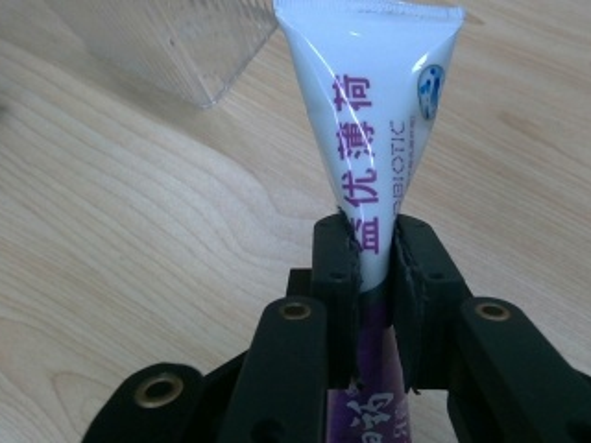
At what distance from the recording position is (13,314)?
0.676 ft

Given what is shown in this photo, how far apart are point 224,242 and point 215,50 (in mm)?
98

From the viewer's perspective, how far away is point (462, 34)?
0.739 feet

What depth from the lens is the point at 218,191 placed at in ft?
0.70

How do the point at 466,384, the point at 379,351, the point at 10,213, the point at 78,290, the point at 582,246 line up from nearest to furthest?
the point at 466,384 → the point at 379,351 → the point at 582,246 → the point at 78,290 → the point at 10,213

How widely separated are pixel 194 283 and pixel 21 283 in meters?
0.09

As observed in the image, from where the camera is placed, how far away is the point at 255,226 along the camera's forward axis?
0.20 meters

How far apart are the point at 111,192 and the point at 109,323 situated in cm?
6.9

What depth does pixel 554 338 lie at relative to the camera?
0.543 feet

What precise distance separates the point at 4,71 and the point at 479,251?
0.29 metres

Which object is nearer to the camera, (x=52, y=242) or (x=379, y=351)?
(x=379, y=351)

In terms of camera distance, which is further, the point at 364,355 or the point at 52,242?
the point at 52,242

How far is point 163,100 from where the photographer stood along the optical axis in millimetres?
237

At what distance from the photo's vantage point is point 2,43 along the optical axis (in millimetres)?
269

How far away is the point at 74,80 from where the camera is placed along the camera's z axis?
0.25 metres

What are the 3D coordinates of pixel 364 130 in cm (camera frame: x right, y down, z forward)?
(1.4, -1.9, 8.2)

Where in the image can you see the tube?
(372, 139)

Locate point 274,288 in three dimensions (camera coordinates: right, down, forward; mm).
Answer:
(-9, 32, 192)
